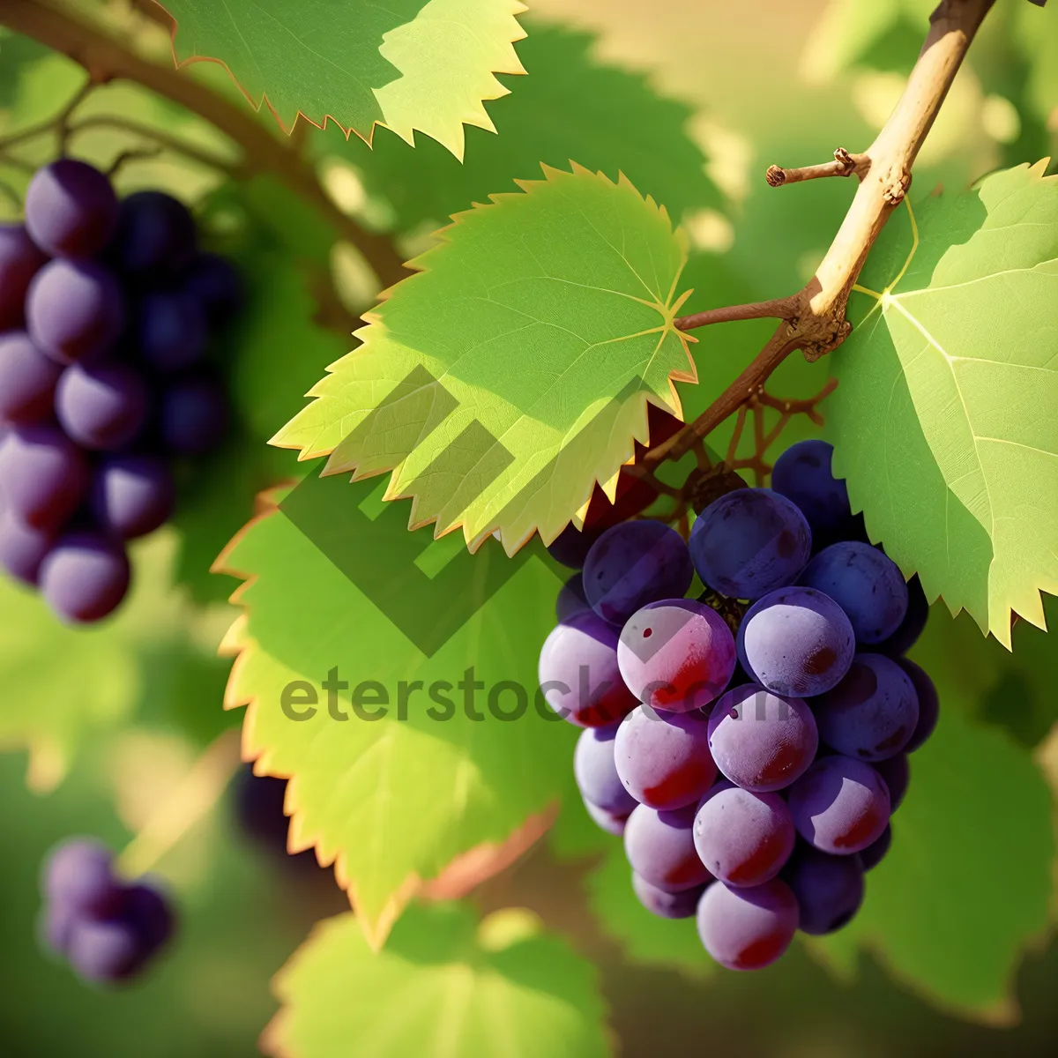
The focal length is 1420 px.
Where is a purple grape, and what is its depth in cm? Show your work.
Location: (750, 543)
Endpoints: (691, 556), (808, 529)
Size in the image = √((808 − 691)² + (556 − 529)²) = 120 px
True size ≈ 1.9 cm
Distance = focal length × true size / size in the image = 1420 × 1.9 / 120 = 22.5 cm
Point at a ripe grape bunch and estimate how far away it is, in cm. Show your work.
Location: (742, 707)
Endpoints: (739, 491), (751, 969)
Size in the image = √((751 − 739)² + (969 − 491)²) = 478 px
True size ≈ 7.7 cm
Distance = focal length × true size / size in the image = 1420 × 7.7 / 478 = 22.9 cm
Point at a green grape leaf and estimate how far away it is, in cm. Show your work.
Location: (421, 734)
Endpoints: (313, 474), (450, 861)
Size in the image = √((450 − 313)² + (861 − 474)²) = 411 px
True size ≈ 7.8 cm
Distance = focal length × true size / size in the image = 1420 × 7.8 / 411 = 26.9 cm
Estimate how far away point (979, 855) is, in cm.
31.9
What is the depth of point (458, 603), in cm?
27.3
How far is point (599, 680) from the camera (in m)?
0.233
